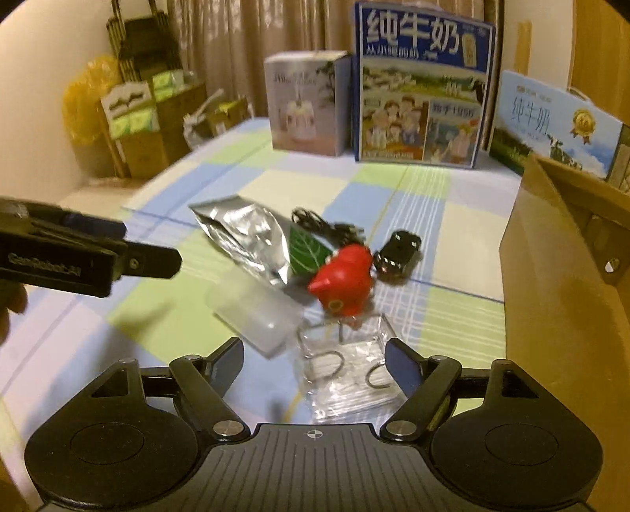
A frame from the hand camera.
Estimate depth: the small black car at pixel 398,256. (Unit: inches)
10.8 in
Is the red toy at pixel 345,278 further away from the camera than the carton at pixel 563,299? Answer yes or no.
yes
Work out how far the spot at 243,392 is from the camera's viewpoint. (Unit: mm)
202 mm
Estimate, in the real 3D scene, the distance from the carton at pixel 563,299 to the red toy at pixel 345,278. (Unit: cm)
16.1 cm
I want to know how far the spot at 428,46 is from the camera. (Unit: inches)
12.5 in
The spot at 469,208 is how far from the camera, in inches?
14.6 in
